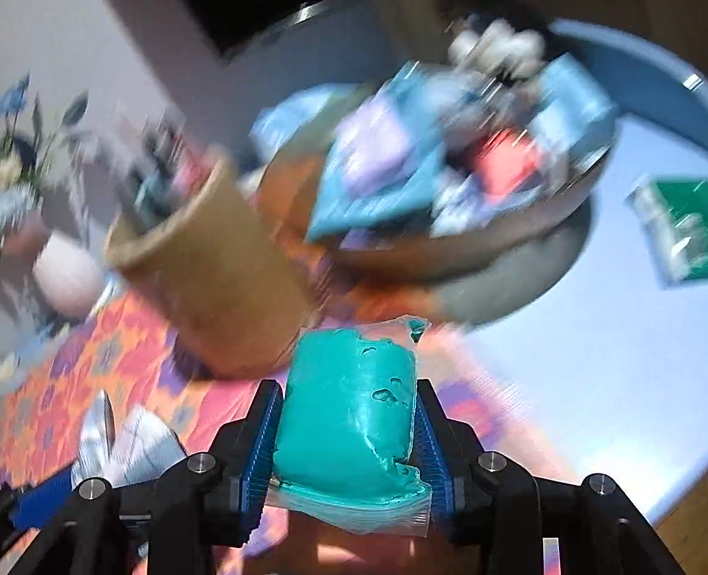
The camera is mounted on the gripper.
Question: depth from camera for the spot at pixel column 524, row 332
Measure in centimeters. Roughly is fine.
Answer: The range from the camera to the spot at pixel column 524, row 332 is 19 centimeters.

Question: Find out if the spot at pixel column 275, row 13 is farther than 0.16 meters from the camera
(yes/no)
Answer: yes

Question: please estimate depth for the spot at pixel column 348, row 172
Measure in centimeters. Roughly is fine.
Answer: Seen from the camera, the spot at pixel column 348, row 172 lies at a depth of 21 centimeters.

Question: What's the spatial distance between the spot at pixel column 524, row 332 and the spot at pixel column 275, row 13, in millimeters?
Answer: The distance of the spot at pixel column 524, row 332 from the spot at pixel column 275, row 13 is about 406 millimeters.

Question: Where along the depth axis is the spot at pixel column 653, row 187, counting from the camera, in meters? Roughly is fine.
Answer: The estimated depth of the spot at pixel column 653, row 187 from the camera is 0.20 meters.

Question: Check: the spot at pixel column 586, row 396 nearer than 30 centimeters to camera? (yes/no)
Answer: yes

